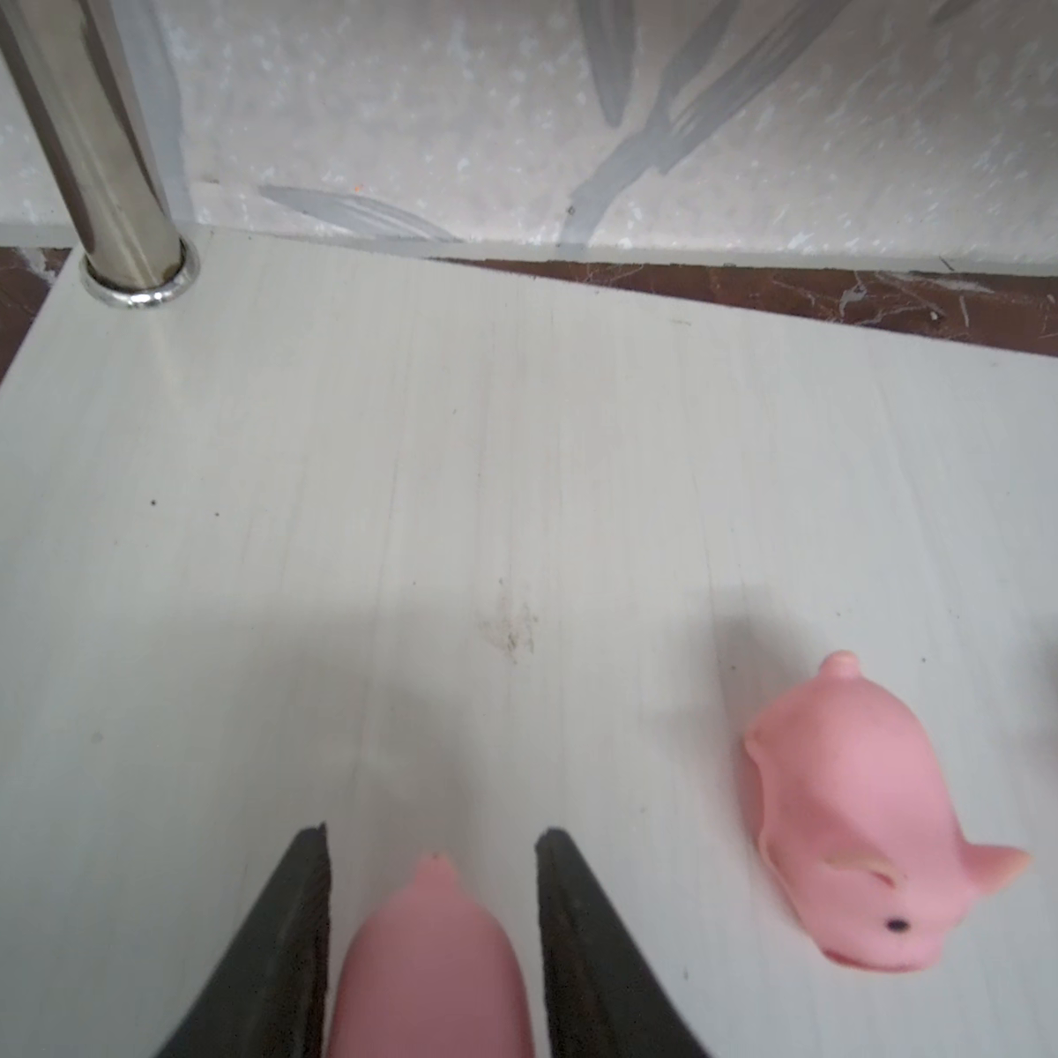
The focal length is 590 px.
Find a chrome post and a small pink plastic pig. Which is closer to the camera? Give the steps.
Chrome post: pixel (60, 53), depth ≈ 11.9 cm
Small pink plastic pig: pixel (882, 875), depth ≈ 9.7 cm
Depths: 9.7 < 11.9
Closer to the camera: small pink plastic pig
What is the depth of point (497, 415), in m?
0.16
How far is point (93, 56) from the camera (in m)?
0.12
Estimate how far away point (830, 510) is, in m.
0.16
